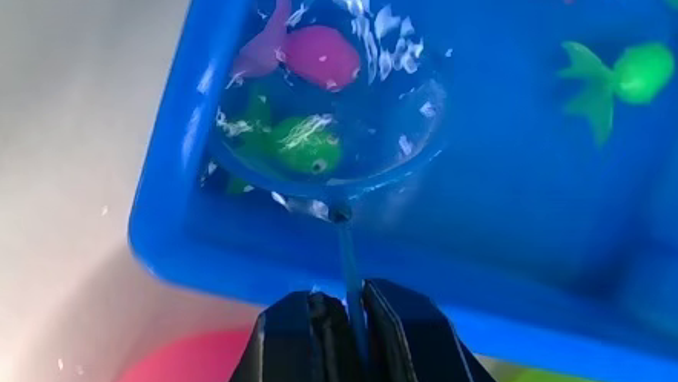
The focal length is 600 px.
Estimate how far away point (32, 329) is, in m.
0.180
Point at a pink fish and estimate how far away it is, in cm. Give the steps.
Pixel: (318, 59)
Edge pixels: (257, 34), (340, 89)
Size in the image = sqrt((340 - 257)^2 + (89 - 34)^2) = 100 px
Real size ≈ 2.8 cm
Distance = focal length * real size / size in the image = 600 * 2.8 / 100 = 16.8 cm
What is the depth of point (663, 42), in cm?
19.3
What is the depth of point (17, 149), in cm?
17.2
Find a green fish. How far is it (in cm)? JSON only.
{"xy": [304, 143], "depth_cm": 17.4}
